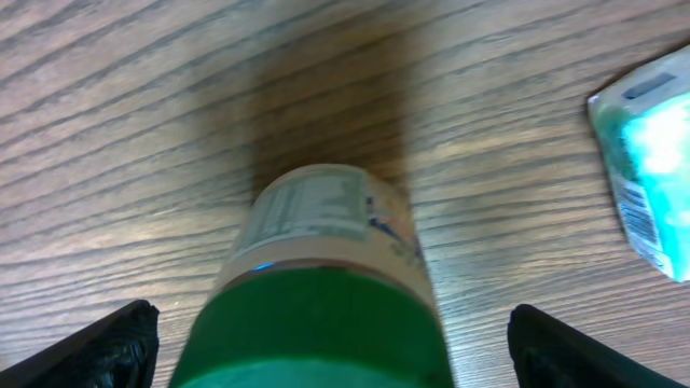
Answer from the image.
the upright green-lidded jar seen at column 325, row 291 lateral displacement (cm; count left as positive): 0.3
